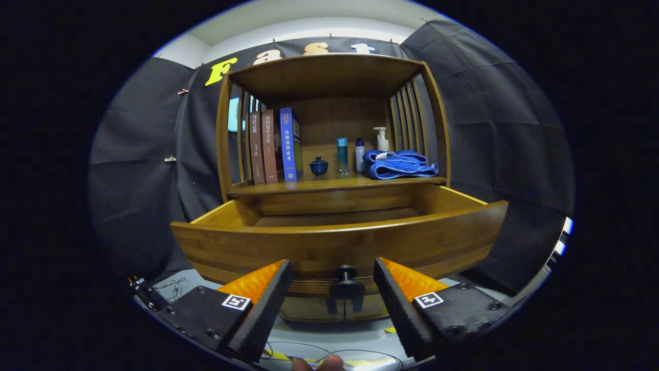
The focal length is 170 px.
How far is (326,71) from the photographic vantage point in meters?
0.365

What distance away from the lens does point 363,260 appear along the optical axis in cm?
16.7

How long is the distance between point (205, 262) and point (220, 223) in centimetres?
11.4

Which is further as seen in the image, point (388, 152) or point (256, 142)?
point (256, 142)

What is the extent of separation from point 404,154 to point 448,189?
0.521 ft

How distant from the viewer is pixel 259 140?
463 millimetres

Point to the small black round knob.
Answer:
(346, 282)

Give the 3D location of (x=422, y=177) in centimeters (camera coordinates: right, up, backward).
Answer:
(21.8, 4.2, -37.4)

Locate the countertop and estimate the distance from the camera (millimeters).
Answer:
[329, 184], 368 millimeters

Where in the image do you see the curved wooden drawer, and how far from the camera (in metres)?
(340, 245), 0.162 metres

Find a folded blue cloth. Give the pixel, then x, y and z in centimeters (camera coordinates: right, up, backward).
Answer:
(399, 165), at (15.4, 7.4, -37.6)

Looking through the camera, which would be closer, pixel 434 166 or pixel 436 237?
pixel 436 237

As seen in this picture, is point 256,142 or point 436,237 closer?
point 436,237

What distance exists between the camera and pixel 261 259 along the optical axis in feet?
0.551

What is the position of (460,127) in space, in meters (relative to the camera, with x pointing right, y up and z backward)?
(0.681, 0.405, -0.655)

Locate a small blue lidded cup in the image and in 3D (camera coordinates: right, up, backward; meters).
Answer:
(318,166), at (-0.051, 0.100, -0.557)

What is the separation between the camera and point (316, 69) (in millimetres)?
348

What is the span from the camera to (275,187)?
0.374 meters

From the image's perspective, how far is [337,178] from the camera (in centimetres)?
45.7

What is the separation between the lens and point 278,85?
1.381 feet

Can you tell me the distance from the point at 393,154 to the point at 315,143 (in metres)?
0.351

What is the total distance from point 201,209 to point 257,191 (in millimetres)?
1080
